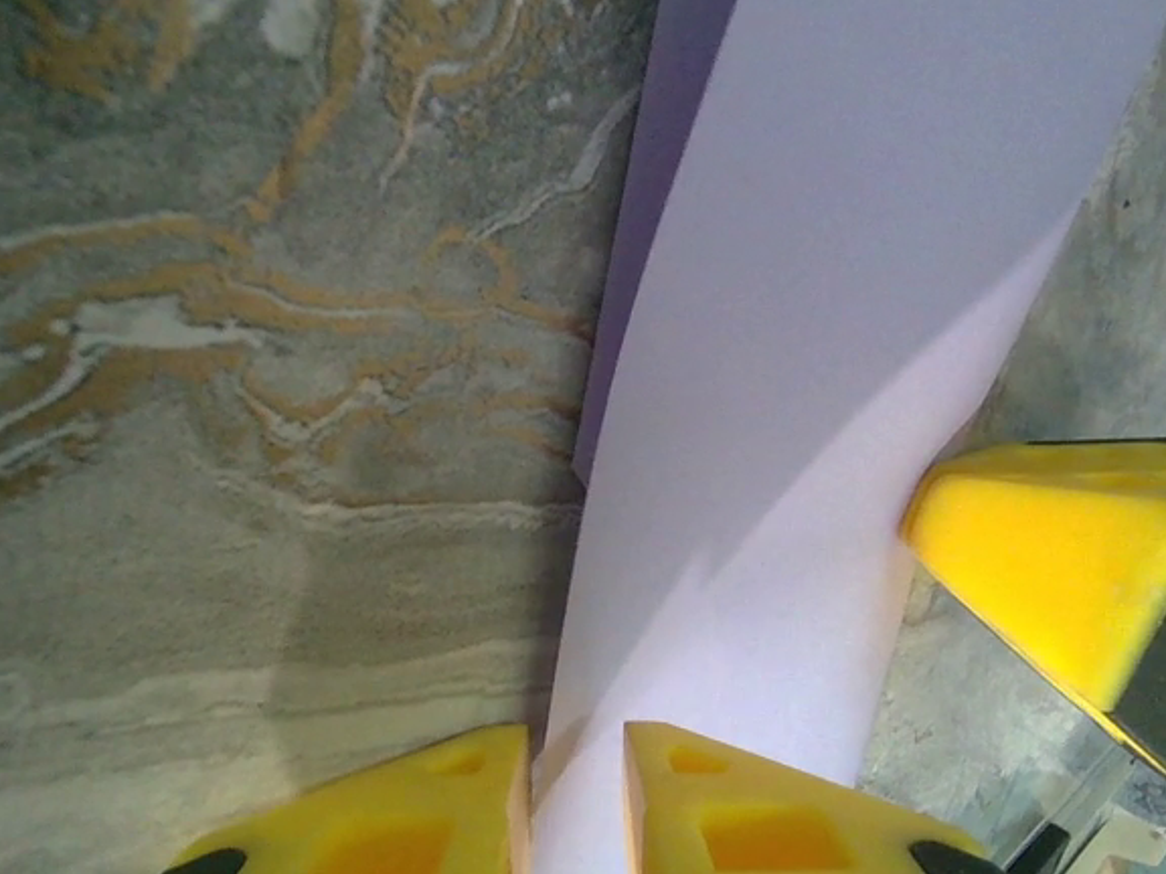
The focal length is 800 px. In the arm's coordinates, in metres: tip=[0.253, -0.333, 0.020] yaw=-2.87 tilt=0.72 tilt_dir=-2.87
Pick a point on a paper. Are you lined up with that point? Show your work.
Paper: pixel (899, 140)
Going straight down, the gripper lands at: (550, 746)
Offset right in the picture ≈ 0.057 m
Offset up in the picture ≈ 0.066 m
Picture right, in the arm's axes = (cos(yaw), sin(yaw)) = (cos(-2.87), sin(-2.87)) = (-0.963, -0.268)
Picture up, in the arm's axes = (-sin(yaw), cos(yaw)) = (0.268, -0.963)
Move = offset right × picture right + offset up × picture up = 0.057 × (-0.963, -0.268) + 0.066 × (0.268, -0.963) = (-0.037, -0.079) m
Target = tip + move = (0.253, -0.333) + (-0.037, -0.079) = (0.216, -0.412) m
Distance to move = √((-0.037)² + (-0.079)²) = 0.087 m
Lined up (within 0.02 m)? 0.087 ≥ 0.02, so no
